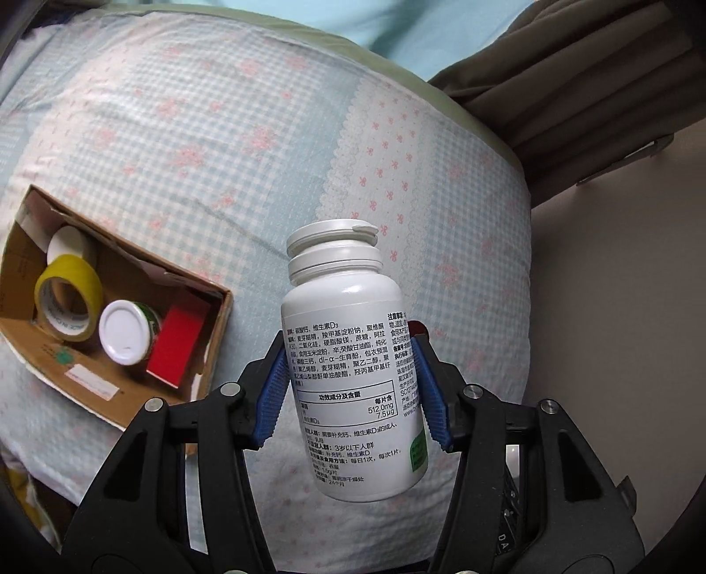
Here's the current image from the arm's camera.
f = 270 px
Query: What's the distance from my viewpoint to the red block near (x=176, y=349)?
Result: 23.5 cm
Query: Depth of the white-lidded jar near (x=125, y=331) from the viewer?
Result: 20.4 cm
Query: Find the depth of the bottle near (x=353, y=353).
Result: 8.1 cm
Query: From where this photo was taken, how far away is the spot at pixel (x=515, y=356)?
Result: 47.8 cm
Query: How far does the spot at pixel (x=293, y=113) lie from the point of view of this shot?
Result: 36.8 cm
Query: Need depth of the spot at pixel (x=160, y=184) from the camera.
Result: 27.9 cm
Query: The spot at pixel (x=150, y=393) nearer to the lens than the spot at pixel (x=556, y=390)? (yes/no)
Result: Yes
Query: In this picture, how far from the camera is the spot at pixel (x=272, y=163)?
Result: 34.6 cm
